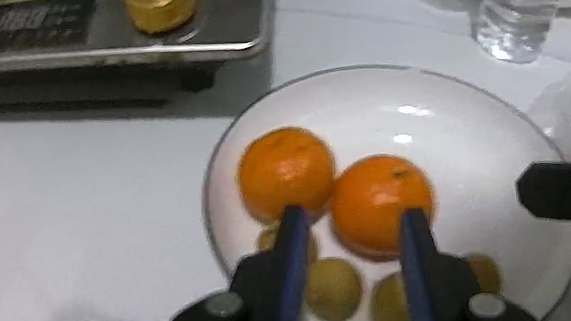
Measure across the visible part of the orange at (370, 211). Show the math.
Physical size ≈ 4.4 cm
Edges: (342, 241), (415, 166)
Size in pixels = √((415 - 342)² + (241 - 166)²) = 105 px
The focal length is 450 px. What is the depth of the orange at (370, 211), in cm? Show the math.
Distance = focal length × physical size / size in pixels = 450 × 4.4 / 105 = 18.9 cm
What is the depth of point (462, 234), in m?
0.209
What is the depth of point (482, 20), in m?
0.350
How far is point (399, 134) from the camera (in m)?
0.259
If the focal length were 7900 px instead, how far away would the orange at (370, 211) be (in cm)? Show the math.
Distance = focal length × physical size / size in pixels = 7900 × 4.4 / 105 = 331.0 cm
